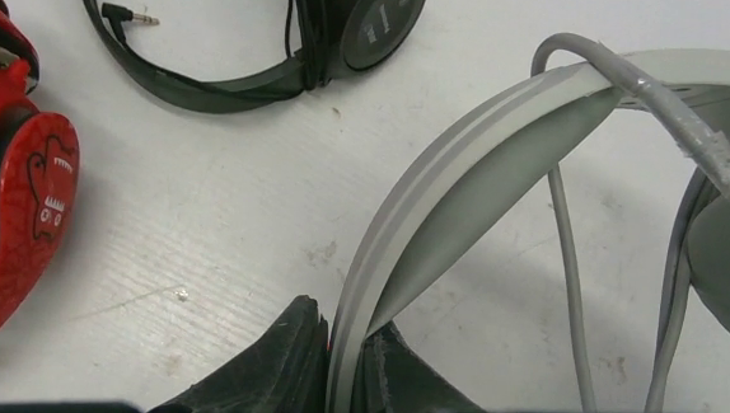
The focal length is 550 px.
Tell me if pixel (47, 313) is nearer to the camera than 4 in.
no
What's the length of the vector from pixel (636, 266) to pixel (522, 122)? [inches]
roughly 9.7 in
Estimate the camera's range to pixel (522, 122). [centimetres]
roughly 12.1 cm
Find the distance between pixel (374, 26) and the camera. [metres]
roughly 0.286 m
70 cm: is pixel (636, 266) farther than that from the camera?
no
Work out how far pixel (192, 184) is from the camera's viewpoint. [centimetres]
roughly 27.8 cm
